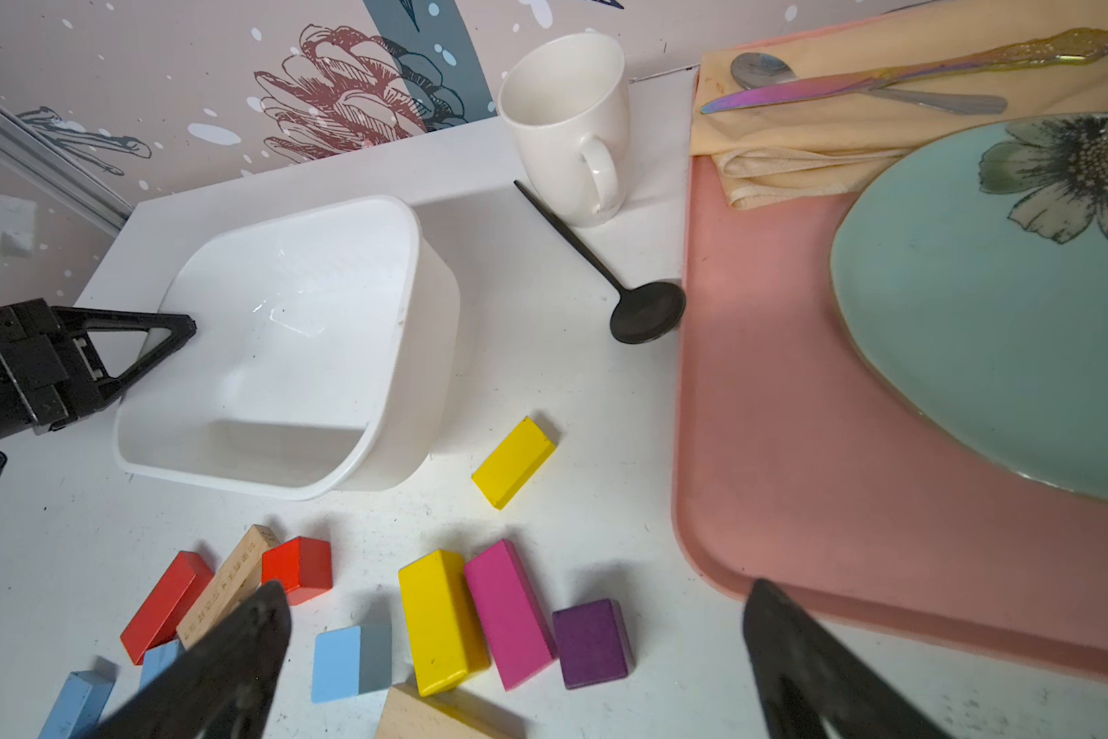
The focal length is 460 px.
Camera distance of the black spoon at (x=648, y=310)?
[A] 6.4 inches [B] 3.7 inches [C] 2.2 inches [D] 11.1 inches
D

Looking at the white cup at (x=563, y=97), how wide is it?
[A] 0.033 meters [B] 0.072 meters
B

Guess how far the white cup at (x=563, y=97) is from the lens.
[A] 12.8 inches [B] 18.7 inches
A

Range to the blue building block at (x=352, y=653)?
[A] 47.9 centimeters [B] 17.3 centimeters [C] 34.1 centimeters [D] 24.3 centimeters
D

